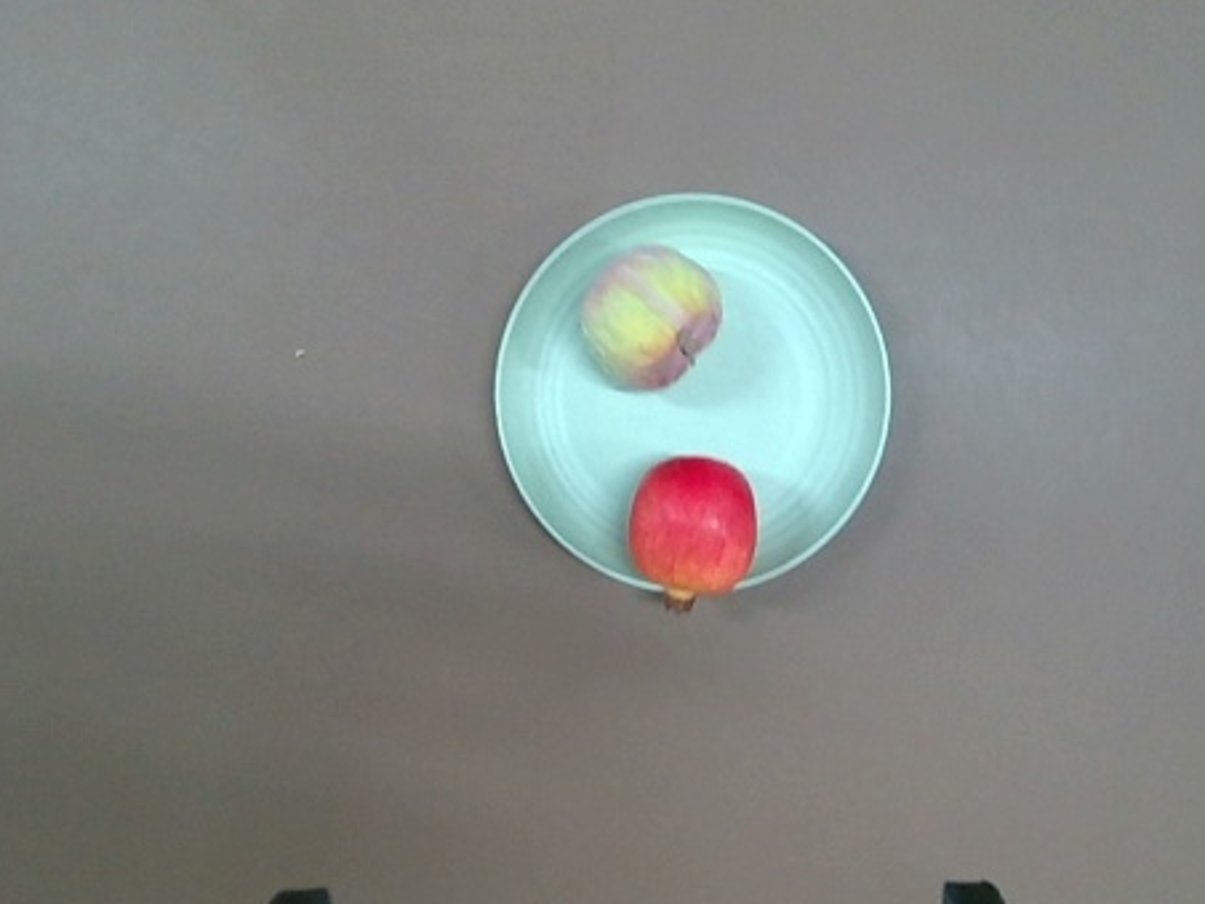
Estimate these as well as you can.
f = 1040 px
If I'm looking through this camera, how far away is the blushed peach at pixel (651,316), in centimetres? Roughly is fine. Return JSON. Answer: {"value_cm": 54}
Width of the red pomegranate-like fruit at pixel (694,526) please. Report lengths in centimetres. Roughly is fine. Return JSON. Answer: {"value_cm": 7}
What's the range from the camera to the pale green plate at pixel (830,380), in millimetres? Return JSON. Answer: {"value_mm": 600}
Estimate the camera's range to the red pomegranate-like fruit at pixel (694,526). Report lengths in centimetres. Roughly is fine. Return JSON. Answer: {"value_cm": 55}
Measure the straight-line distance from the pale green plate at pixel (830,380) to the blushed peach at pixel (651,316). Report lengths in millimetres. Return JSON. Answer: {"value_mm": 121}
